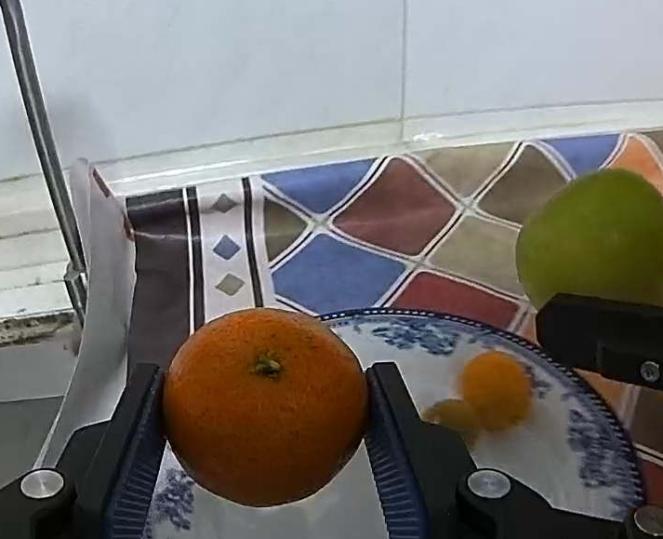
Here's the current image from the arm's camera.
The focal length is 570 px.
Which is closer to where the photo was taken from, point x=124, y=35 or point x=433, y=258? Reply in plain English. -> Out of point x=124, y=35 and point x=433, y=258, closest to the camera is point x=124, y=35.
Which is farther out, point x=566, y=530 or point x=389, y=205? Reply in plain English. -> Comparing point x=389, y=205 and point x=566, y=530, the more distant object is point x=389, y=205.
Is point x=515, y=344 nearer to the point the photo was taken from than point x=296, y=67? -> Yes.
does point x=204, y=277 sit further than 50cm away from the lens -> No.
Kindly provide the distance between point x=296, y=67 and point x=124, y=35. Reply in plain English. -> Going straight from point x=296, y=67 to point x=124, y=35 covers 11.2cm.
What's the length of the vector from point x=433, y=258 to point x=566, y=530? Reply in plain English. -> distance from point x=433, y=258 to point x=566, y=530 is roughly 29.8cm
Tell me how far it is between point x=515, y=344 and point x=204, y=277. Reply in plain English. -> As the crow flies, point x=515, y=344 to point x=204, y=277 is 18.9cm.
